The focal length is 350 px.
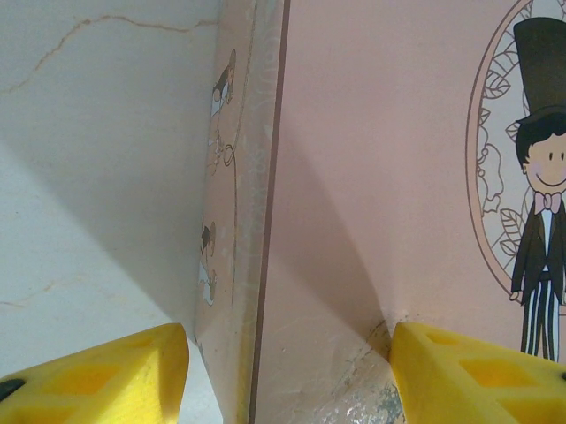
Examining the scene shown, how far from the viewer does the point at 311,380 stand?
0.087 m

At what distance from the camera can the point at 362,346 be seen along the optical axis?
0.092 meters

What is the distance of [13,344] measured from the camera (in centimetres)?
13.1

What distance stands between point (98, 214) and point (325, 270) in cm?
10.1

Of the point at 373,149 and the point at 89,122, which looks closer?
the point at 373,149

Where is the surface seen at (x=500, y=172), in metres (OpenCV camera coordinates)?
(0.067, -0.012, 0.106)

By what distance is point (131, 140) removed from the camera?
0.142 metres

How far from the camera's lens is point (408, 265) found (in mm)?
96

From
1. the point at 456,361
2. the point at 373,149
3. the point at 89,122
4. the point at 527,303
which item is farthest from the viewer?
the point at 89,122

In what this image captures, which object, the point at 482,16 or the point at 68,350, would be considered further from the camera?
the point at 68,350

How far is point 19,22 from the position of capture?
12.7cm

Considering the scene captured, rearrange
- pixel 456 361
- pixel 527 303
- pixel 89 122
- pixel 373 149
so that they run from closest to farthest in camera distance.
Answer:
1. pixel 456 361
2. pixel 373 149
3. pixel 527 303
4. pixel 89 122

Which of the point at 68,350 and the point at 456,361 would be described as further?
the point at 68,350

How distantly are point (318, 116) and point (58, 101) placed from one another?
108 millimetres

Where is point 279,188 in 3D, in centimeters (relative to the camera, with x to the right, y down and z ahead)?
(-0.1, -0.5, 8.1)

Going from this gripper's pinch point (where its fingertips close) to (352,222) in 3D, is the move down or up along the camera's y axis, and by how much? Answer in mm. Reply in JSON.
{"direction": "up", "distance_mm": 32}

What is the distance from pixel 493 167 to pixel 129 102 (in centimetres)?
13.6

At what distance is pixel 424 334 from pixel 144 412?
0.205 ft

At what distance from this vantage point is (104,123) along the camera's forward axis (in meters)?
0.138

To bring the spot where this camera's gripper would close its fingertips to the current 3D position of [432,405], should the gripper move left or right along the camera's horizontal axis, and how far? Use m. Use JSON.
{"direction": "right", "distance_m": 0.029}

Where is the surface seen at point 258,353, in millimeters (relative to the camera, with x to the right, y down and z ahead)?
(-6, 34, 82)

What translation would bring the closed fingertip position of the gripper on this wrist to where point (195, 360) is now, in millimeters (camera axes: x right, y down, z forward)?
(-42, 33, 64)

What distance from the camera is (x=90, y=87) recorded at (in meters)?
0.136

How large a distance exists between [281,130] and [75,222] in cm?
10.2

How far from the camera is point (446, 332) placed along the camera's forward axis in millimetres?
81

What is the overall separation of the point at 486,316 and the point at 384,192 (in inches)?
2.18

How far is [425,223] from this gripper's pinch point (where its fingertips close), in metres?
0.050
